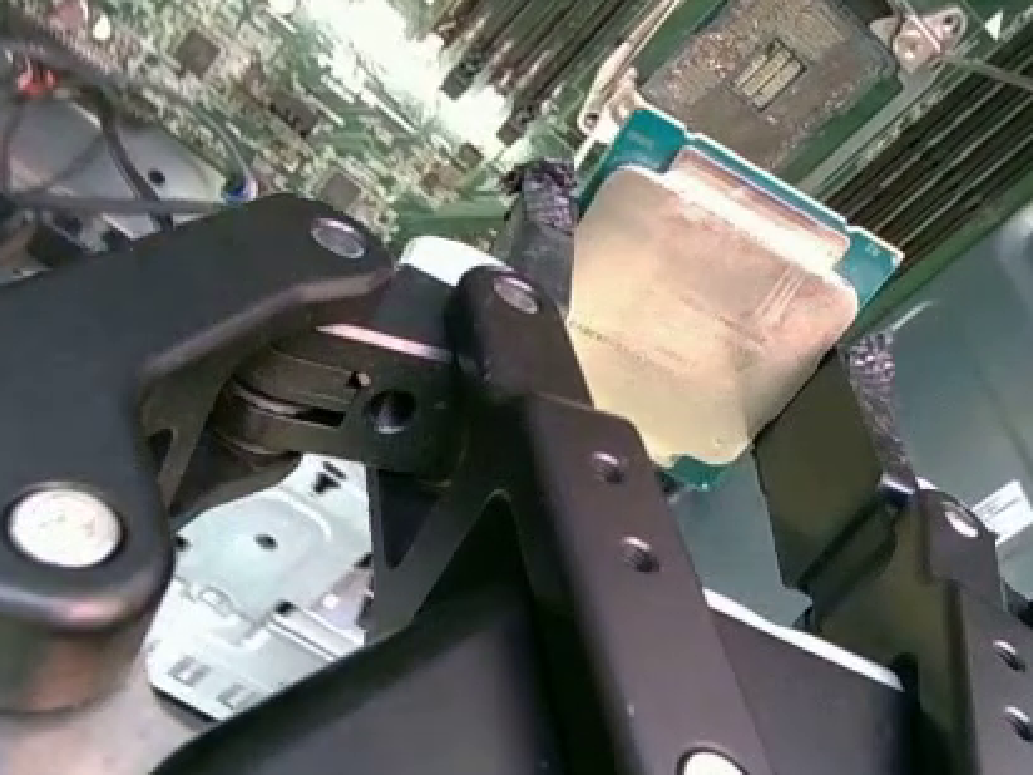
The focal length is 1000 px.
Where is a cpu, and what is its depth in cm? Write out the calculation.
Pixel: (703, 307)
Edge pixels: (584, 211), (807, 378)
Apparent size = √((807 - 584)² + (378 - 211)²) = 279 px
True size ≈ 4.2 cm
Distance from the camera = focal length × true size / apparent size = 1000 × 4.2 / 279 = 15.1 cm
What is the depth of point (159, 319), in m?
0.08
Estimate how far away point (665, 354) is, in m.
0.15
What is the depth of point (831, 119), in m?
0.30
